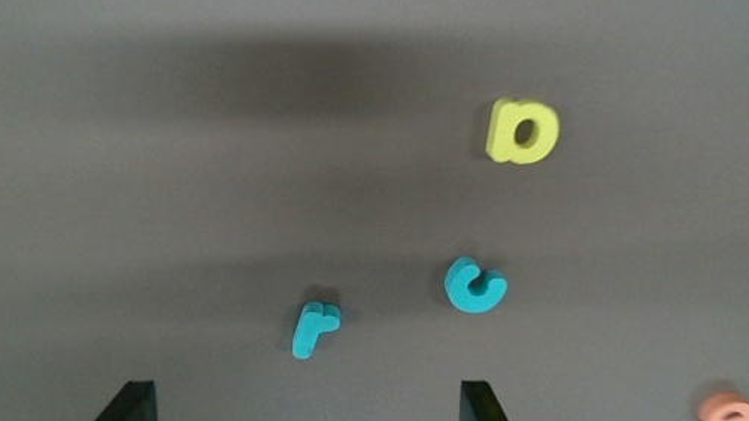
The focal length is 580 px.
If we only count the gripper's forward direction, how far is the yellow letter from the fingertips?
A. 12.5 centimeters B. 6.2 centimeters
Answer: B
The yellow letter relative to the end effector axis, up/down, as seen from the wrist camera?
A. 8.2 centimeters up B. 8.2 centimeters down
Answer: A
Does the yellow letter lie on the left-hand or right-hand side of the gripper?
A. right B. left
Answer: A
